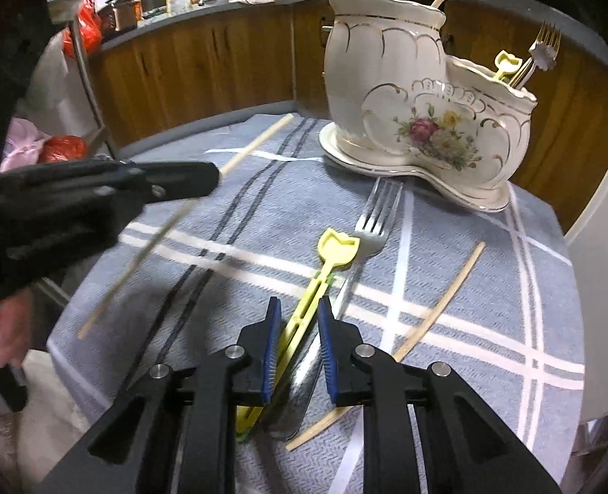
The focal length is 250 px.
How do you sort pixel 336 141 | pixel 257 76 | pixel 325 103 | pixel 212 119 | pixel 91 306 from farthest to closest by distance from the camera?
pixel 212 119
pixel 257 76
pixel 325 103
pixel 336 141
pixel 91 306

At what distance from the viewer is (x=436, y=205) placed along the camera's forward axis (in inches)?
7.41

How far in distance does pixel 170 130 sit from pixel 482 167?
1.568 metres

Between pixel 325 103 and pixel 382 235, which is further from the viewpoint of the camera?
pixel 325 103

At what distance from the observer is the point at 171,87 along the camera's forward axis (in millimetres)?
1013

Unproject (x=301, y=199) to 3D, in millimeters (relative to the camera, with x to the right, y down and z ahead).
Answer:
(-2, -37, 191)

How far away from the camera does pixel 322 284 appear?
141 millimetres

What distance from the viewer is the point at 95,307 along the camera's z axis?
0.130 m

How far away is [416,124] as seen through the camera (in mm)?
144

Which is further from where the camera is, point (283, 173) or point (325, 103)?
point (325, 103)

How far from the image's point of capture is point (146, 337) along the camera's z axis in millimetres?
122

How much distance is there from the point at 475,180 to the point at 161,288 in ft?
0.772

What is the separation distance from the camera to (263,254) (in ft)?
0.524

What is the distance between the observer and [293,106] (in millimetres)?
1394

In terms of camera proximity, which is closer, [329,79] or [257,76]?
[329,79]

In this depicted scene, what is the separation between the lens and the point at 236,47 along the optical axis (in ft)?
3.204

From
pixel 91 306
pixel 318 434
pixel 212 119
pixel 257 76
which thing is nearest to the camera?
pixel 318 434

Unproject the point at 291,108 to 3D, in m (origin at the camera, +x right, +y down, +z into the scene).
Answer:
(-0.075, -0.881, 1.403)

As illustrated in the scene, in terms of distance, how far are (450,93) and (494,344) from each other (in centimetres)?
16.5

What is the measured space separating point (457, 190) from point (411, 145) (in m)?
0.052

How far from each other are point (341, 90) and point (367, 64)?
0.031 m

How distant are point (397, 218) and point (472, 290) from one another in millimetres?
79

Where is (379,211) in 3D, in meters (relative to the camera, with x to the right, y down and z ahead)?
(0.058, -0.027, 0.183)
